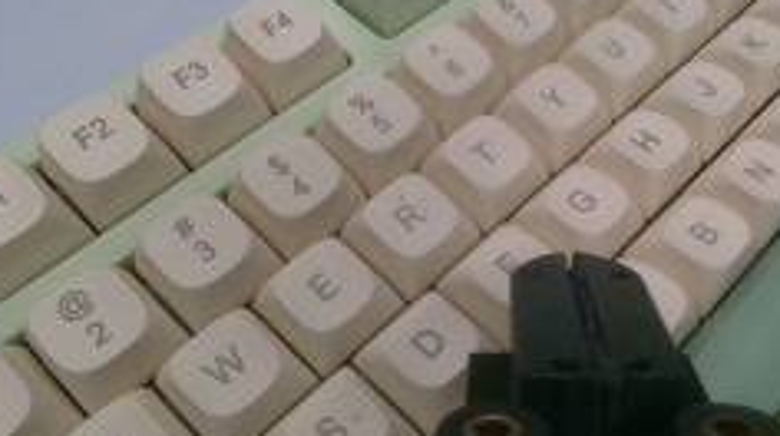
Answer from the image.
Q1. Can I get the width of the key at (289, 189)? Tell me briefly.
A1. Probably around 1.7 cm.

